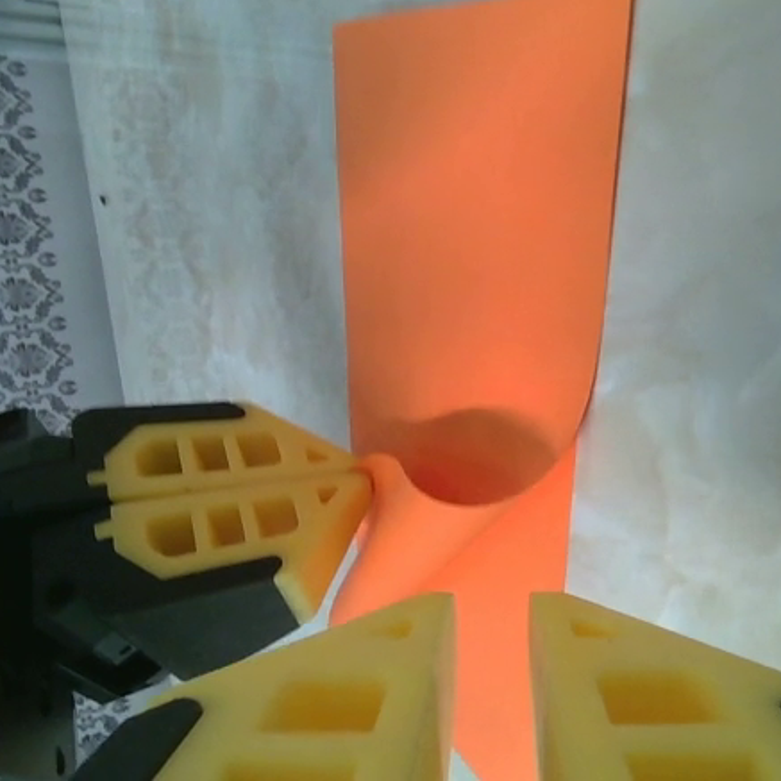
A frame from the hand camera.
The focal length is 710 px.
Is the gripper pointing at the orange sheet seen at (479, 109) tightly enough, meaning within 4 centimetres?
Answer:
Nope.
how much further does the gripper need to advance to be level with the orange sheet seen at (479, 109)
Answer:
8.8 centimetres.
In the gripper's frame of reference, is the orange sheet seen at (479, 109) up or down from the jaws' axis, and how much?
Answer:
Up: 5.5 centimetres.
